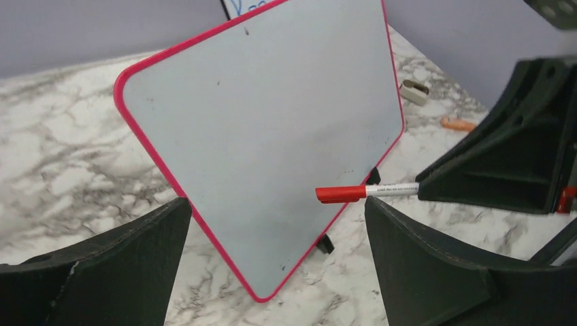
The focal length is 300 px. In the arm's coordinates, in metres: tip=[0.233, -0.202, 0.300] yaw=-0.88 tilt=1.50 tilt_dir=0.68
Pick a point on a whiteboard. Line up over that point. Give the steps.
Whiteboard: pixel (259, 109)
Going straight down, the gripper lands at: (257, 311)
Error right in the image ≈ -0.015 m
Error up in the image ≈ 0.162 m
Image right, in the arm's axes = (cos(yaw), sin(yaw)) = (cos(-0.88), sin(-0.88)) = (0.637, -0.771)
Image up, in the arm's axes = (-sin(yaw), cos(yaw)) = (0.771, 0.637)
Move = error right × image right + error up × image up = -0.015 × (0.637, -0.771) + 0.162 × (0.771, 0.637) = (0.115, 0.115) m
New position = tip + move = (0.233, -0.202) + (0.115, 0.115) = (0.348, -0.087) m
Length of the move = √(0.115² + 0.115²) = 0.163 m
Lined up before moving (within 0.02 m)? 0.163 ≥ 0.02, so no
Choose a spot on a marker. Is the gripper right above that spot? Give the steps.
Marker: pixel (331, 195)
Going straight down, the gripper lands at: (257, 311)
Error right in the image ≈ 0.051 m
Error up in the image ≈ 0.054 m
Image right, in the arm's axes = (cos(yaw), sin(yaw)) = (cos(-0.88), sin(-0.88)) = (0.637, -0.771)
Image up, in the arm's axes = (-sin(yaw), cos(yaw)) = (0.771, 0.637)
Move = error right × image right + error up × image up = 0.051 × (0.637, -0.771) + 0.054 × (0.771, 0.637) = (0.074, -0.005) m
New position = tip + move = (0.233, -0.202) + (0.074, -0.005) = (0.307, -0.207) m
Length of the move = √(0.074² + (-0.005)²) = 0.074 m
Lined up (within 0.02 m)? 0.074 ≥ 0.02, so no
